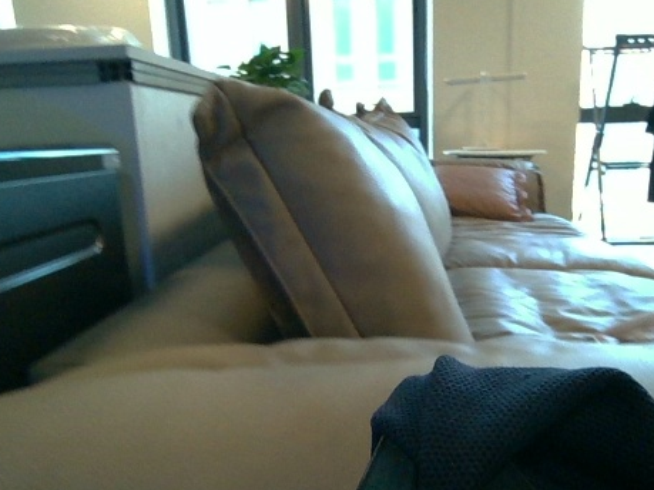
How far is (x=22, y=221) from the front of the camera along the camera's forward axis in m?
0.50

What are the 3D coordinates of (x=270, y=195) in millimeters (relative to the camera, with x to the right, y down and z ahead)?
(-50, -43, 509)

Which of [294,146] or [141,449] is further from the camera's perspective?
[294,146]

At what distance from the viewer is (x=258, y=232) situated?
504mm

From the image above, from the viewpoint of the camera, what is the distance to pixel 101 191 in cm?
63.3

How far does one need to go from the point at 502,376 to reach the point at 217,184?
44.5cm

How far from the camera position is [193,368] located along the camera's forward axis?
1.142 feet

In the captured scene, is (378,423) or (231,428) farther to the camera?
(231,428)

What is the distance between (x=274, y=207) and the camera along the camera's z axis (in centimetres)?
50.8

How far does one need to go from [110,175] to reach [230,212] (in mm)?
217

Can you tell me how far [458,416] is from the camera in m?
0.08

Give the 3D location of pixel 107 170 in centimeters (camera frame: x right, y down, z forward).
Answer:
(-24.1, -8.2, 64.6)

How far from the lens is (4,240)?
0.48 meters

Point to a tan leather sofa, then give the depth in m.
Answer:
[197, 485], 0.235 m

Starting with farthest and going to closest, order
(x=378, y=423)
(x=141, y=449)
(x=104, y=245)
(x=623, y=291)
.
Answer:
(x=623, y=291) > (x=104, y=245) > (x=141, y=449) > (x=378, y=423)

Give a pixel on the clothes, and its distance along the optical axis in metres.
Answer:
(594, 442), 0.085 metres

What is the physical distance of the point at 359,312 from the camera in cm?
51.7

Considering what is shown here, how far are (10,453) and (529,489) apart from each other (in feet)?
0.86
